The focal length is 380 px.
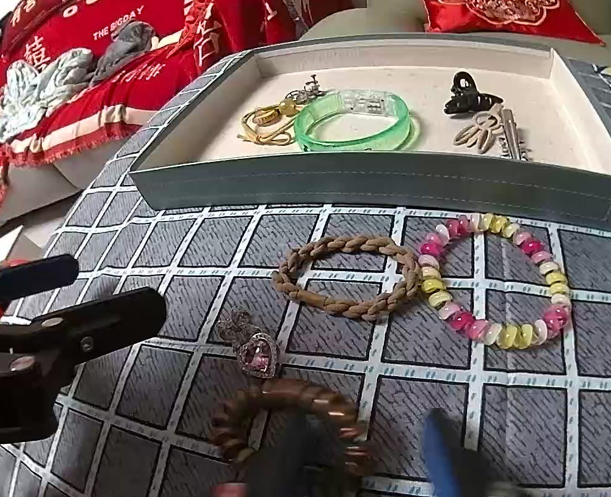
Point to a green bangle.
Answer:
[356, 136]

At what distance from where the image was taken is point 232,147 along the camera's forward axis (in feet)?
0.893

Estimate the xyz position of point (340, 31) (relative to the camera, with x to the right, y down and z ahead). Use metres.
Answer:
(0.050, -0.439, 0.660)

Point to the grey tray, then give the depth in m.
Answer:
(387,185), 0.181 m

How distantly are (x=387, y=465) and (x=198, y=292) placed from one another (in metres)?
0.123

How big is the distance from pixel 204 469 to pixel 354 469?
0.199 feet

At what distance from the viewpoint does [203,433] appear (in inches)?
5.25

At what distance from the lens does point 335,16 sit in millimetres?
745

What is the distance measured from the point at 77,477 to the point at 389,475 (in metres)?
0.149

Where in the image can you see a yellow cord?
(265,124)

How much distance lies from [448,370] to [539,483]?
2.16 inches

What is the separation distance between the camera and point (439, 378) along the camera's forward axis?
0.409 ft

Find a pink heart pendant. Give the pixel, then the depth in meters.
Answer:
(256, 353), 0.146 meters

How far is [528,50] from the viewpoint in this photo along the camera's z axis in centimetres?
26.2

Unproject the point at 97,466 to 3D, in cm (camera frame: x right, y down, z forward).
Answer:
(-10.2, 9.2, 13.4)

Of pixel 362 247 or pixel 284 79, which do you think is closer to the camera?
pixel 362 247

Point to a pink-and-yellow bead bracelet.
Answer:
(497, 331)

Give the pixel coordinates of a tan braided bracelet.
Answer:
[344,249]

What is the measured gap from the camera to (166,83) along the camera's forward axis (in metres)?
0.936

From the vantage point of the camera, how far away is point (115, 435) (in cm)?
14.3

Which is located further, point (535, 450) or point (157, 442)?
point (157, 442)

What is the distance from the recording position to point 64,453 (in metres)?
0.143

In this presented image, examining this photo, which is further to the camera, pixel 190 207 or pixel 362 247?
pixel 190 207
